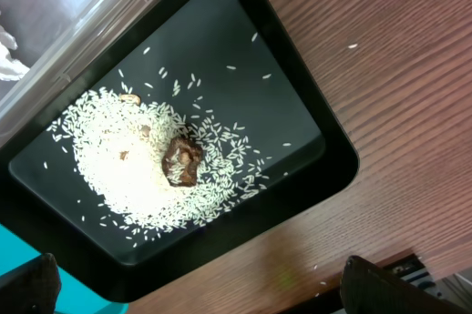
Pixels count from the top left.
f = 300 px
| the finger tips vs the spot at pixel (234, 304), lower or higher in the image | higher |
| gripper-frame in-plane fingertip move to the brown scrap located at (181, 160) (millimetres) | left: 15 and down: 27 |
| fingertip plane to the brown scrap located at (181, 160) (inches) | 5.8 |
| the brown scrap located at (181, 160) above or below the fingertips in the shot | above |
